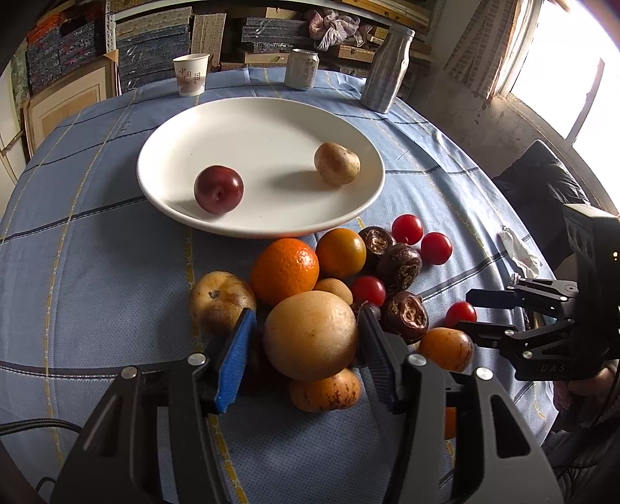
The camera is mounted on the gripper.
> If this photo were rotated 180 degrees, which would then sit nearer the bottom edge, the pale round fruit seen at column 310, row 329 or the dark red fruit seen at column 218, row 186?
the dark red fruit
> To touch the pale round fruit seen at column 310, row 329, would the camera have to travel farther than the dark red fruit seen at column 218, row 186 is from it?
no
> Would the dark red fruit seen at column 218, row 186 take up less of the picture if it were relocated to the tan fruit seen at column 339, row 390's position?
no
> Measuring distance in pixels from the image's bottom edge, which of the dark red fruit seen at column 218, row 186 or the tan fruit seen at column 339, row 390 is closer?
the tan fruit
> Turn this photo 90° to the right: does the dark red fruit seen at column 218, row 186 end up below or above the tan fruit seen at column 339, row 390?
above
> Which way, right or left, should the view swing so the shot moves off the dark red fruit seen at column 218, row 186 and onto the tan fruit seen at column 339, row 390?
right
